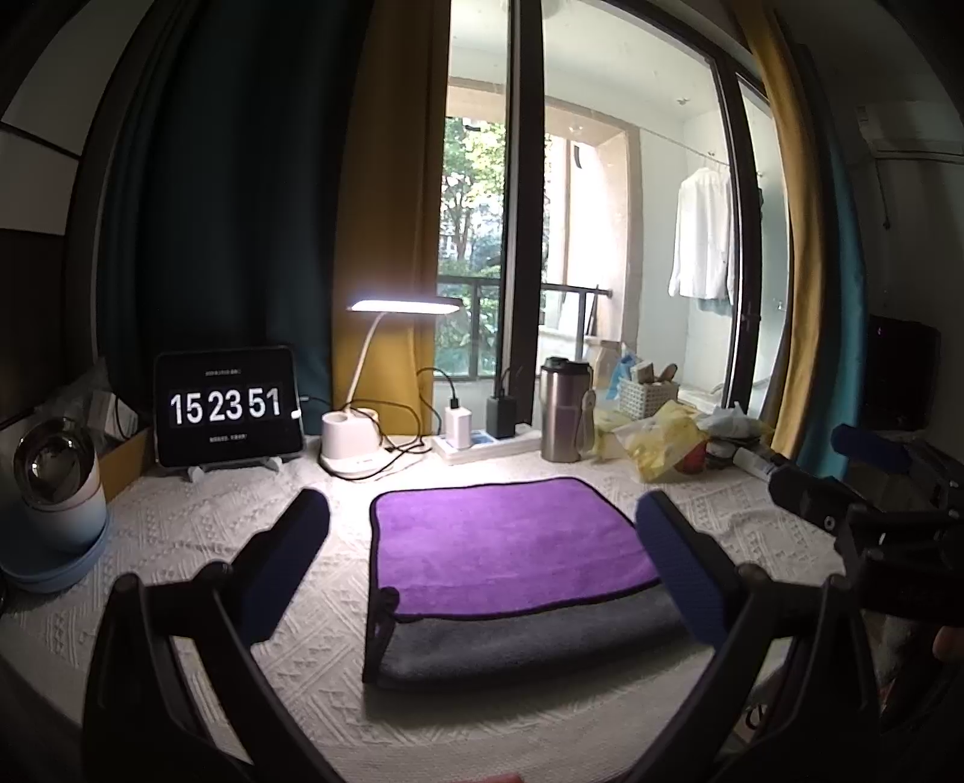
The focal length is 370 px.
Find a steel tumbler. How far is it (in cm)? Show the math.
Pixel: (564, 409)
Endpoints: (540, 410), (593, 410)
Apparent size = 593 - 540 = 53 px
Actual size ~ 8.5 cm
Distance from the camera = focal length * actual size / apparent size = 370 * 8.5 / 53 = 59.3 cm
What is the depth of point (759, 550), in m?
0.31
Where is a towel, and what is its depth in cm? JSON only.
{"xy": [507, 549], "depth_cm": 36.0}
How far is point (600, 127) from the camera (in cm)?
201.4
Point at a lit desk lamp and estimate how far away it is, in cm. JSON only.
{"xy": [356, 433], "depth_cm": 54.1}
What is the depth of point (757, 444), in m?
0.55
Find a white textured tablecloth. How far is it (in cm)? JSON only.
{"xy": [199, 536], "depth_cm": 29.7}
